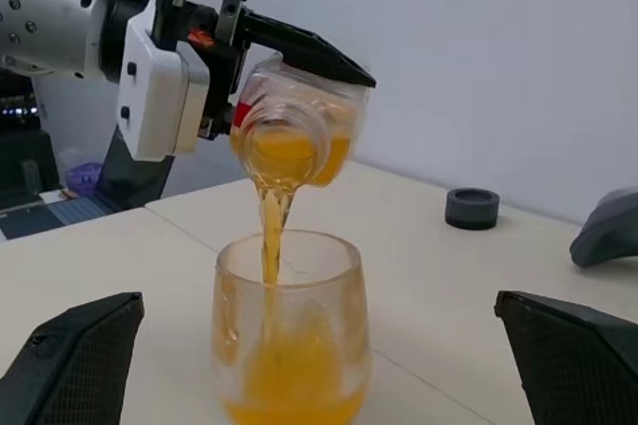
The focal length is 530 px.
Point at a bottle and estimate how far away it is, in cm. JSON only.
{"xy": [298, 118], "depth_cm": 22.5}
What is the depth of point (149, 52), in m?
0.213
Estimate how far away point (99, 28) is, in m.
0.259
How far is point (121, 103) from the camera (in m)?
0.241
